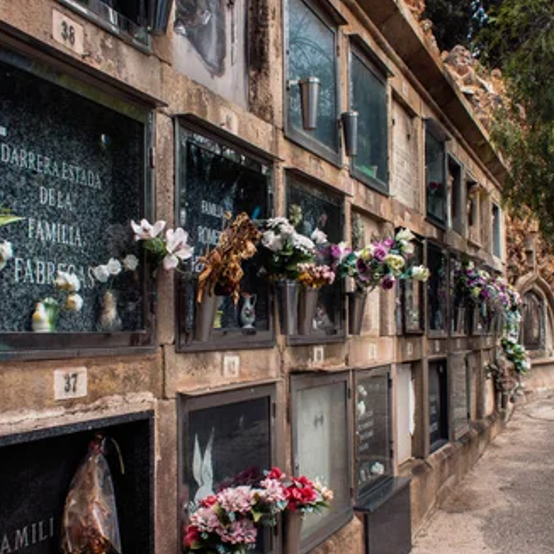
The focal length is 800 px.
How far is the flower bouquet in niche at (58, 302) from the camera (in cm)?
246.8
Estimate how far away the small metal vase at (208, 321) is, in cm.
323.6
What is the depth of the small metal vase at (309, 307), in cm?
430.5
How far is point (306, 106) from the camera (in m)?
4.398
